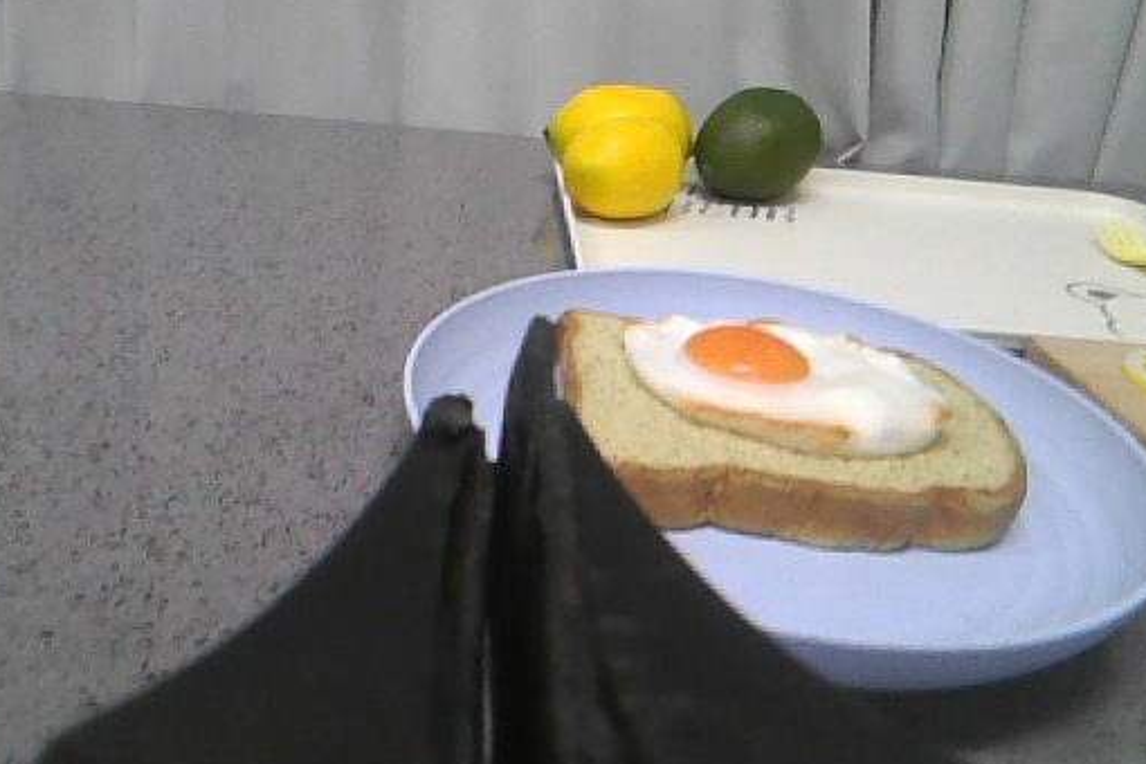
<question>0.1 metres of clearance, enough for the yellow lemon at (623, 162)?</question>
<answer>Yes</answer>
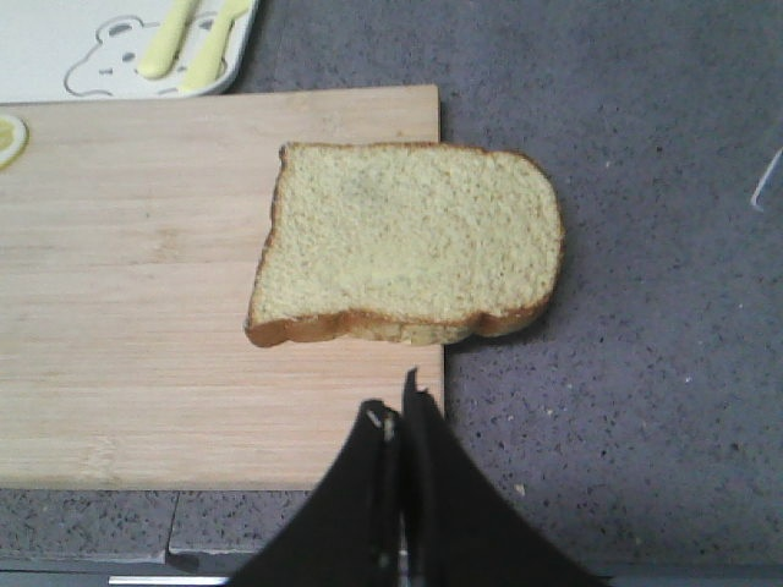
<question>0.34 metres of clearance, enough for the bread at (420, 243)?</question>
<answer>Yes</answer>
